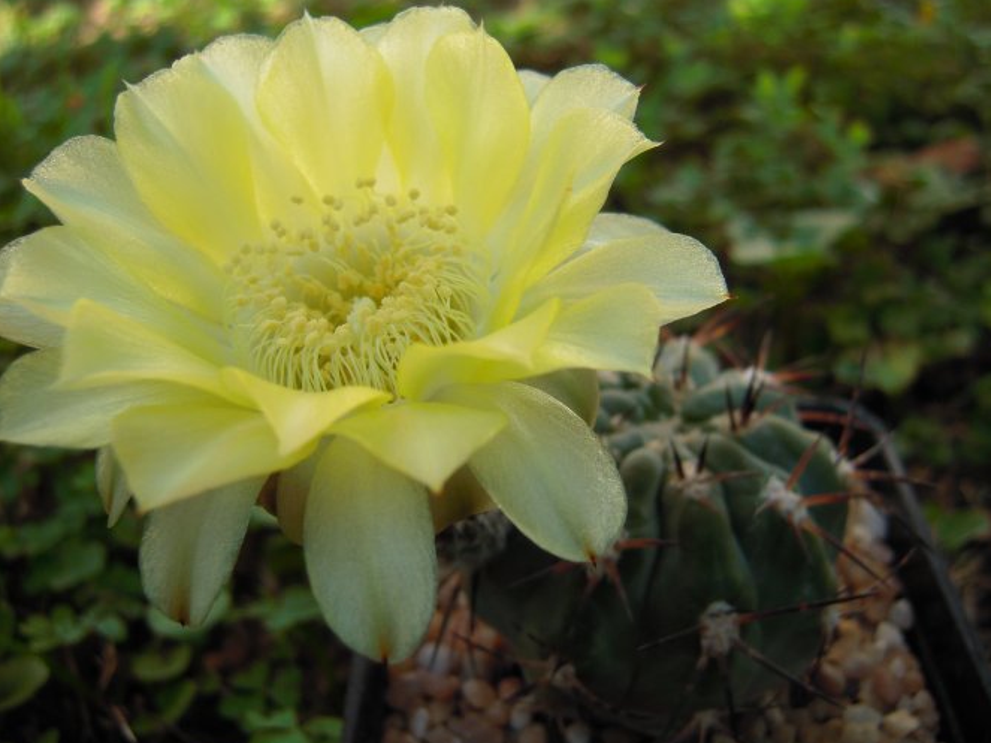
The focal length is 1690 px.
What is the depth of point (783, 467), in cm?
19.0
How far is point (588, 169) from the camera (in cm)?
16.3
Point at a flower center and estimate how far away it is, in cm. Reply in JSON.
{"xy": [352, 290], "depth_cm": 18.0}
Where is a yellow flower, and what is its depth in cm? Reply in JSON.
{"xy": [344, 307], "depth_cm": 17.8}
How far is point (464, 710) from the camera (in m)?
0.212
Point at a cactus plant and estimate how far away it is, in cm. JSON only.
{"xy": [691, 552], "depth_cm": 18.0}
